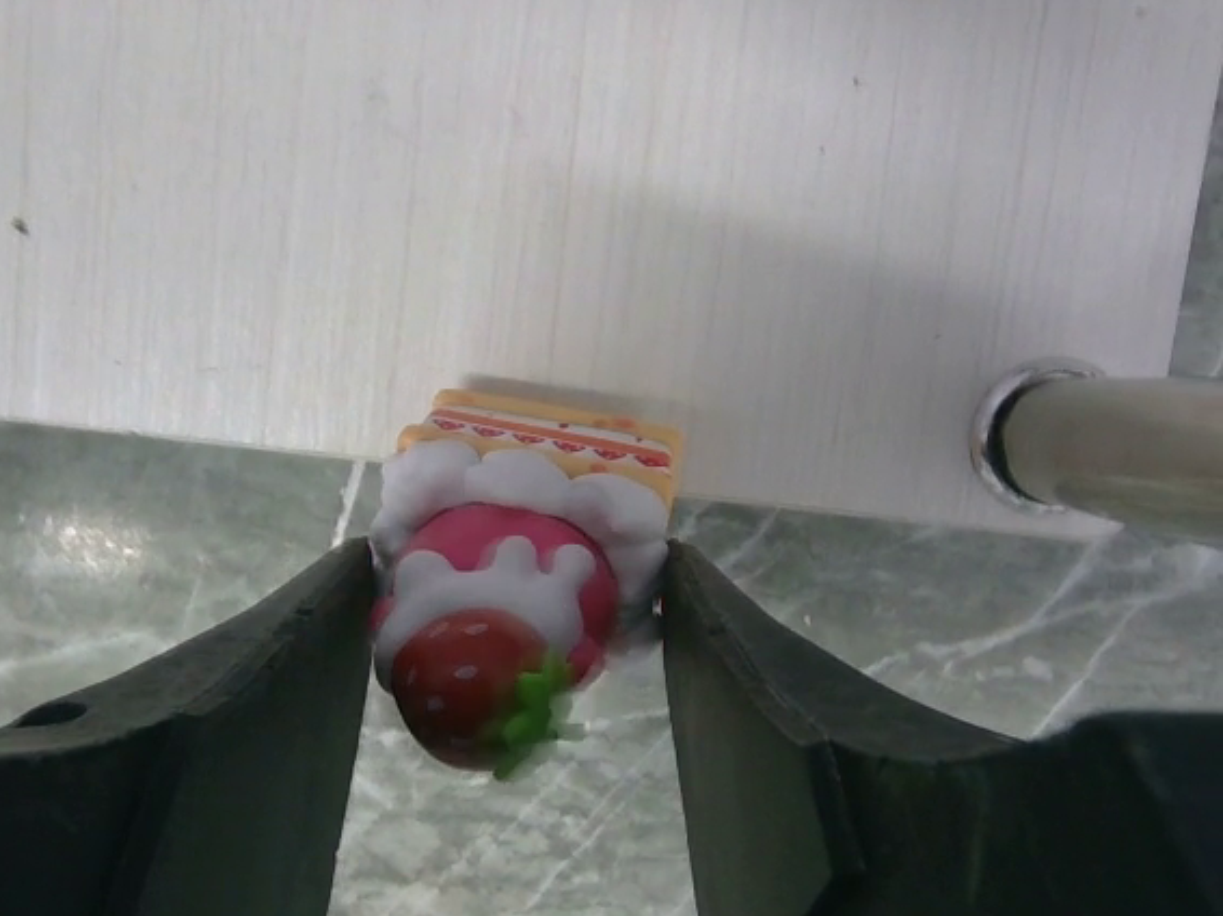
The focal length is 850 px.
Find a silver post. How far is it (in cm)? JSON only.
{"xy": [1066, 437], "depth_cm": 15.7}
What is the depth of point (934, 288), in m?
0.168
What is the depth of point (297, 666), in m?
0.101
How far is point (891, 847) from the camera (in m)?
0.053
